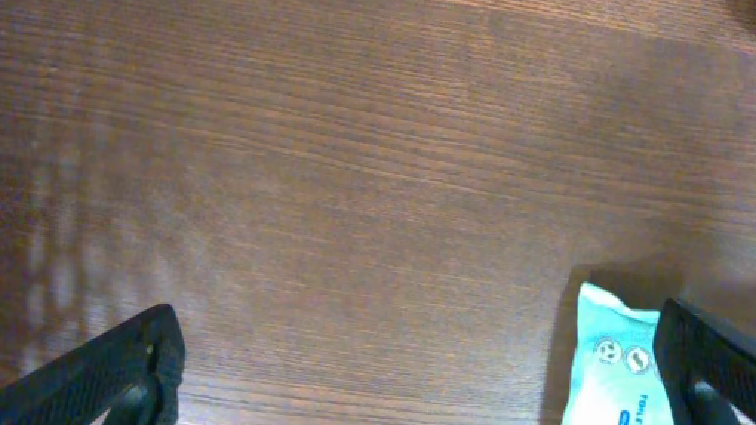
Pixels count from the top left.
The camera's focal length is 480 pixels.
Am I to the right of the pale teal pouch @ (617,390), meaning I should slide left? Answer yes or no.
No.

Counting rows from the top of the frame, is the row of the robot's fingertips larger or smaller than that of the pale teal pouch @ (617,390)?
Smaller.

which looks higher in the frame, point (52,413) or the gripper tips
The gripper tips.

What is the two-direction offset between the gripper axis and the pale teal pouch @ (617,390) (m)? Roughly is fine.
Right 0.11 m, down 0.16 m.

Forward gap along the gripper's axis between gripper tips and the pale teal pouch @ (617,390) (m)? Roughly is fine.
Approx. 0.11 m.

